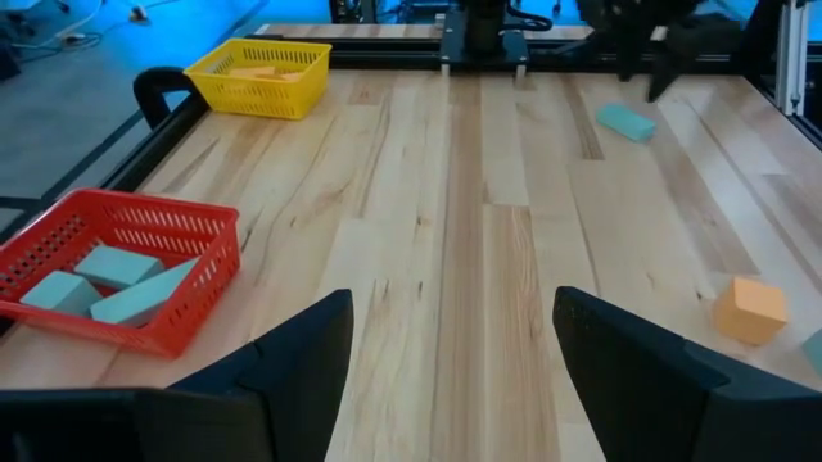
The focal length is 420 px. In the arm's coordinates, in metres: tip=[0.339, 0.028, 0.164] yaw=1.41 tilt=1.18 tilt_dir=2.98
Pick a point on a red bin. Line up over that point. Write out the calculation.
Red bin: pixel (122, 268)
Spot straight below the gripper: below the picture
Offset right in the picture ≈ -0.247 m
Offset up in the picture ≈ 0.157 m
Picture right, in the arm's axes = (cos(yaw), sin(yaw)) = (cos(1.41), sin(1.41)) = (0.160, 0.987)
Picture up, in the arm's axes = (-sin(yaw), cos(yaw)) = (-0.987, 0.160)
Move = offset right × picture right + offset up × picture up = -0.247 × (0.160, 0.987) + 0.157 × (-0.987, 0.160) = (-0.194, -0.219) m
Goal = tip + move = (0.339, 0.028) + (-0.194, -0.219) = (0.145, -0.191) m
Distance to move = √((-0.194)² + (-0.219)²) = 0.293 m
Lined up before moving (within 0.02 m)? 0.293 ≥ 0.02, so no
